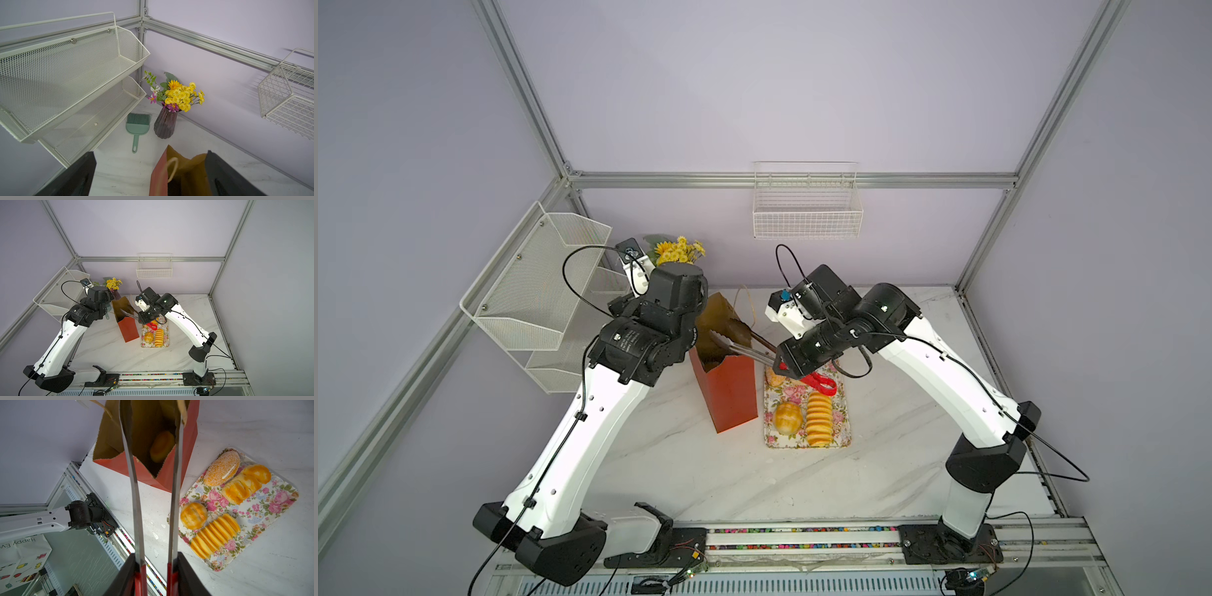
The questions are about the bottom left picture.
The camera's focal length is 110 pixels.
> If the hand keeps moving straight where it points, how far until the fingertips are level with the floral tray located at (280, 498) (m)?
0.204 meters
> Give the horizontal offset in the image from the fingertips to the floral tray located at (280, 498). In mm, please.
right 338 millimeters
